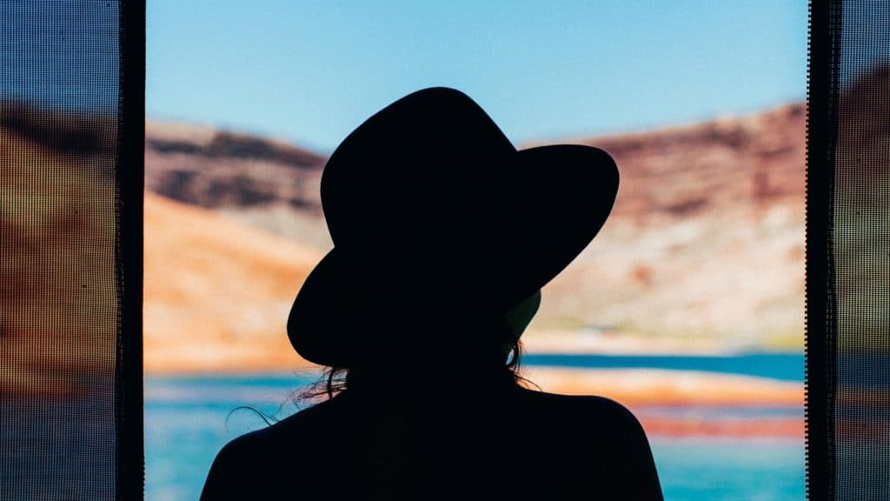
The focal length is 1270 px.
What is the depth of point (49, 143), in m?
1.346
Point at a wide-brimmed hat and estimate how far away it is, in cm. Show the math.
Position in the image: (440, 226)
Edges: (288, 320), (589, 146)
Span in pixels = √((589 - 288)² + (320 - 146)²) = 348 px
True span ≈ 32.0 cm
Distance from the camera = focal length · true span / span in pixels = 1270 · 32.0 / 348 = 116.8 cm
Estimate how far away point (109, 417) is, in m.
1.344
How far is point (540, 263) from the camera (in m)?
1.151
